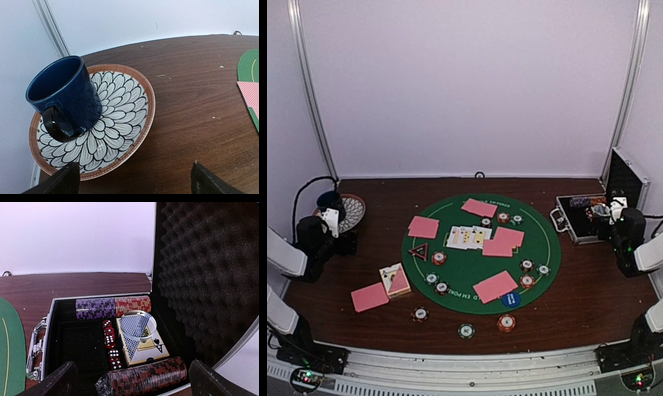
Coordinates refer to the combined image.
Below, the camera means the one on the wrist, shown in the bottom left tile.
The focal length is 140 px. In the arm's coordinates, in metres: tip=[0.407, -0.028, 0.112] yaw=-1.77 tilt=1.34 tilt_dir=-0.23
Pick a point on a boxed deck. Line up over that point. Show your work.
Boxed deck: at (141, 347)
Where the gripper would land: (126, 391)
Error right in the image ≈ 0.022 m
Error up in the image ≈ 0.073 m
Image right, in the arm's axes = (cos(yaw), sin(yaw)) = (cos(-1.77), sin(-1.77)) = (-0.198, -0.980)
Image up, in the arm's axes = (-sin(yaw), cos(yaw)) = (0.980, -0.198)
Move = error right × image right + error up × image up = 0.022 × (-0.198, -0.980) + 0.073 × (0.980, -0.198) = (0.067, -0.036) m
Goal = tip + move = (0.407, -0.028) + (0.067, -0.036) = (0.474, -0.064) m
Distance to move = √(0.067² + (-0.036)²) = 0.076 m
Lined up before the move (within 0.02 m)? 0.076 ≥ 0.02, so no
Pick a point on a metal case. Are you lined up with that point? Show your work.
Metal case: at (45, 344)
Where the gripper would land: (126, 391)
Error right in the image ≈ -0.119 m
Error up in the image ≈ 0.050 m
Image right, in the arm's axes = (cos(yaw), sin(yaw)) = (cos(-1.77), sin(-1.77)) = (-0.198, -0.980)
Image up, in the arm's axes = (-sin(yaw), cos(yaw)) = (0.980, -0.198)
Move = error right × image right + error up × image up = -0.119 × (-0.198, -0.980) + 0.050 × (0.980, -0.198) = (0.073, 0.107) m
Goal = tip + move = (0.407, -0.028) + (0.073, 0.107) = (0.480, 0.079) m
Distance to move = √(0.073² + 0.107²) = 0.130 m
Lined up (within 0.02 m)? 0.130 ≥ 0.02, so no
